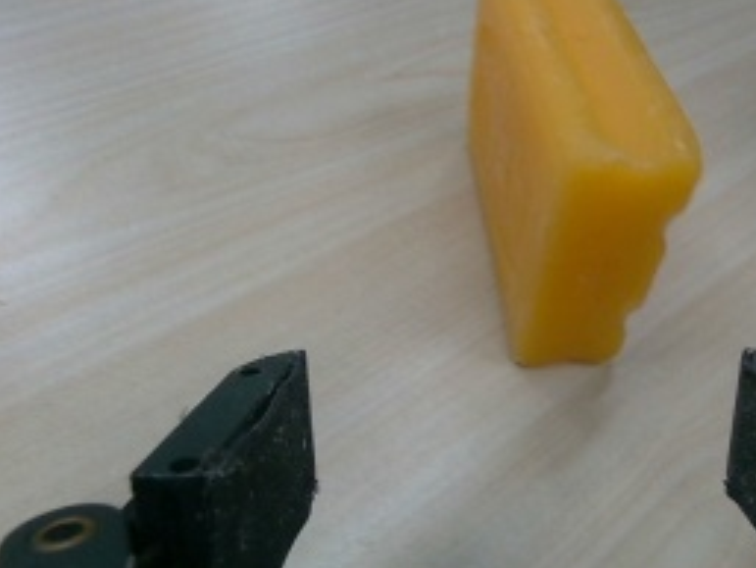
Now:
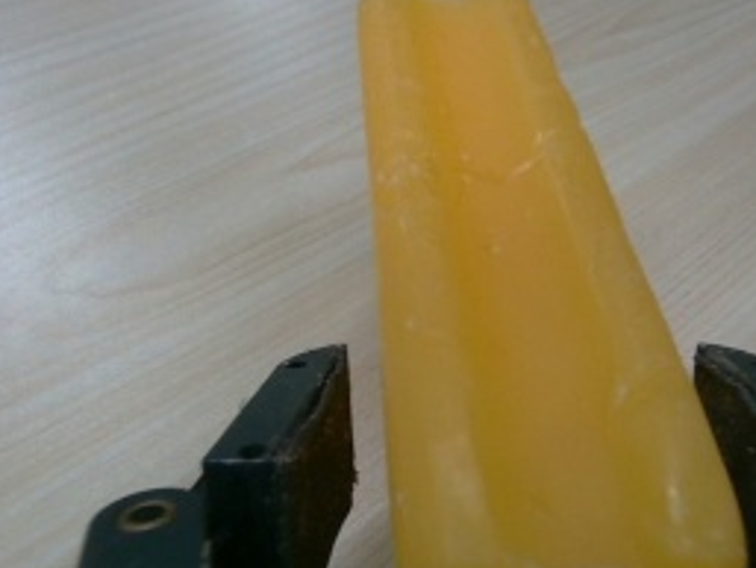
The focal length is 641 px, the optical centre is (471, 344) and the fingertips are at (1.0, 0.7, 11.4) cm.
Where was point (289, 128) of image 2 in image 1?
[384, 51]
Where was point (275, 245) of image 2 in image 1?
[380, 125]
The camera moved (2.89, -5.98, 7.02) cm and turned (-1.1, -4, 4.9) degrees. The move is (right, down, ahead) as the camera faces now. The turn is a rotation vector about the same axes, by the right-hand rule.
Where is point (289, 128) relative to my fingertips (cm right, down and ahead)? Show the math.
In image 1: (384, 51)
Lens distortion: small
With the camera's turn undone = (384, 51) rotated by (1.1, 4, -4.9) degrees = (403, 45)
Disparity in x = 403 - 289 = 114 px
Pixels from centre = 403 - 471 = -68 px
Depth = (focal length * move right - pixels from centre * move ahead) / disparity = (641 * 2.89 - (-68) * 7.02) / 114 = (1852.49 - (-477.36)) / 114 = 2329.85 / 114 = 20.4 cm
Right of the camera = (x - centre x) * depth / focal length = (289 - 471) * 20.4 / 641 = -5.8 cm
Down from the camera = (y - centre y) * depth / focal length = (128 - 344) * 20.4 / 641 = -6.9 cm
Offset = (right, down, depth) - fingertips = (-5.8, -6.9, 20.4) - (1.0, 0.7, 11.4) = (-6.8, -7.6, 9.0) cm
Would closing now pinch that exact spot? no
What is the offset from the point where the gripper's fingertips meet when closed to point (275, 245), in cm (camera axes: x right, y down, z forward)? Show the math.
In image 1: (380, 125)
Lens distortion: small
With the camera's turn undone = (380, 125) rotated by (1.1, 4, -4.9) degrees = (406, 120)
Disparity in x = 406 - 275 = 131 px
Pixels from centre = 406 - 471 = -65 px
Depth = (focal length * move right - pixels from centre * move ahead) / disparity = (641 * 2.89 - (-65) * 7.02) / 131 = (1852.49 - (-456.3)) / 131 = 2308.79 / 131 = 17.6 cm
Right of the camera = (x - centre x) * depth / focal length = (275 - 471) * 17.6 / 641 = -5.4 cm
Down from the camera = (y - centre y) * depth / focal length = (245 - 344) * 17.6 / 641 = -2.7 cm
Offset = (right, down, depth) - fingertips = (-5.4, -2.7, 17.6) - (1.0, 0.7, 11.4) = (-6.4, -3.4, 6.2) cm
Would closing now pinch that exact spot? no
